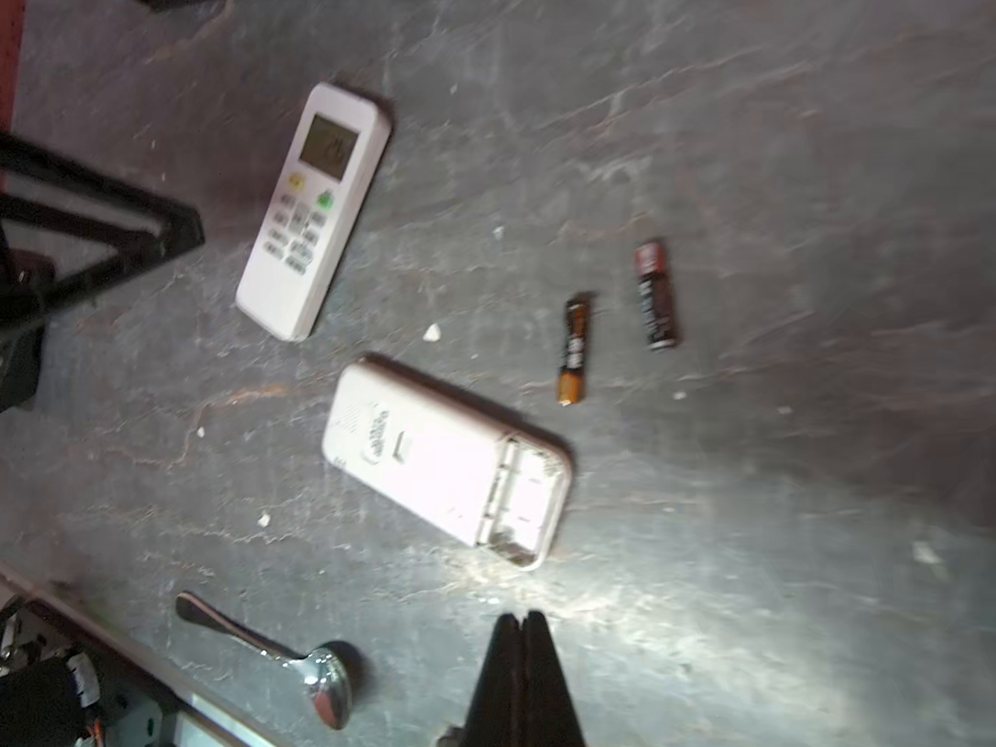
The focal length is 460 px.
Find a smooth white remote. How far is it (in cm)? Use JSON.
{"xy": [342, 136], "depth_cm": 25.0}
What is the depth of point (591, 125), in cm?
21.2
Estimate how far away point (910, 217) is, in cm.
16.4
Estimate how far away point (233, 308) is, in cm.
30.4
